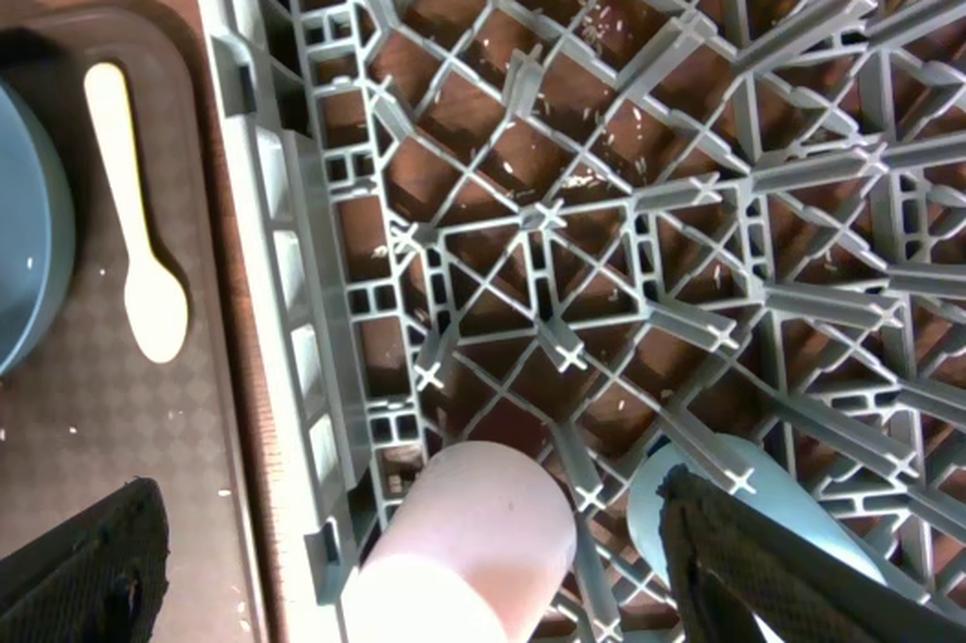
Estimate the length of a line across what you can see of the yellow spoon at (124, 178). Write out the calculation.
Real size ≈ 16.2 cm
Edges: (96, 64), (170, 360)
Apparent size = √((170 − 96)² + (360 − 64)²) = 305 px
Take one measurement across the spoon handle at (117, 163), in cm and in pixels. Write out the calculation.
Real size ≈ 10.5 cm
Edges: (101, 63), (134, 260)
Apparent size = √((134 − 101)² + (260 − 63)²) = 200 px
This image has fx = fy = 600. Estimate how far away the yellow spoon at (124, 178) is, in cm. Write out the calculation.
Depth = focal length × real size ÷ apparent size = 600 × 16.2 ÷ 305 = 31.9 cm
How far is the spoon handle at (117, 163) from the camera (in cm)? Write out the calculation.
Depth = focal length × real size ÷ apparent size = 600 × 10.5 ÷ 200 = 31.5 cm
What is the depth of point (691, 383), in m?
0.290
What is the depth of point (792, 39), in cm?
22.6
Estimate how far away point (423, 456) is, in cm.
31.0
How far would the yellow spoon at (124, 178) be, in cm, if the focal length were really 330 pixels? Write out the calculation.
Depth = focal length × real size ÷ apparent size = 330 × 16.2 ÷ 305 = 17.5 cm
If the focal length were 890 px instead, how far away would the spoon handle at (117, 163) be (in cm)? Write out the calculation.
Depth = focal length × real size ÷ apparent size = 890 × 10.5 ÷ 200 = 46.7 cm
